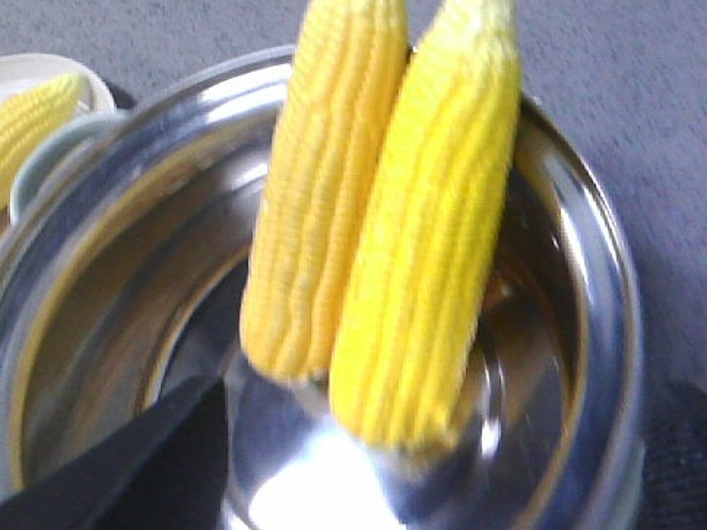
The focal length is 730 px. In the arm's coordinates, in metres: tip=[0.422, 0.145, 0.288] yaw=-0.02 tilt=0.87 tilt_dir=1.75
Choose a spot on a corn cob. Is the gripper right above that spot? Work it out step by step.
Corn cob: pixel (349, 63)
Going straight down, the gripper lands at: (510, 513)
Offset right in the image ~ -0.047 m
Offset up in the image ~ 0.145 m
Image right, in the arm's axes = (cos(yaw), sin(yaw)) = (cos(-0.02), sin(-0.02)) = (1.000, -0.020)
Image up, in the arm's axes = (-sin(yaw), cos(yaw)) = (0.020, 1.000)
Move = offset right * image right + offset up * image up = -0.047 * (1.000, -0.020) + 0.145 * (0.020, 1.000) = (-0.044, 0.146) m
Goal = tip + move = (0.422, 0.145) + (-0.044, 0.146) = (0.378, 0.291) m
Distance to move = sqrt((-0.044)**2 + 0.146**2) = 0.152 m
Lined up (within 0.02 m)? 0.152 >= 0.02, so no
